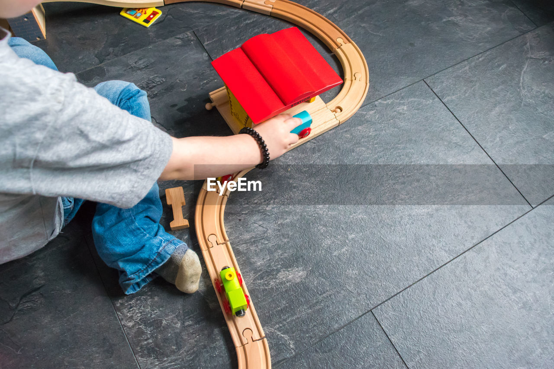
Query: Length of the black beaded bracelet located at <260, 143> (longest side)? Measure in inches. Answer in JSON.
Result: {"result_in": 2.0}
